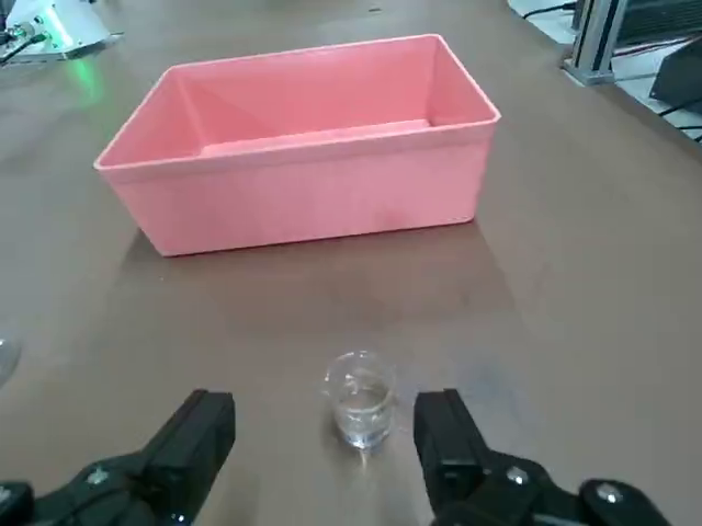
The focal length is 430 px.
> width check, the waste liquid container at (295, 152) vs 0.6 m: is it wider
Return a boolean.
false
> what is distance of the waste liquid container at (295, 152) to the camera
32 cm
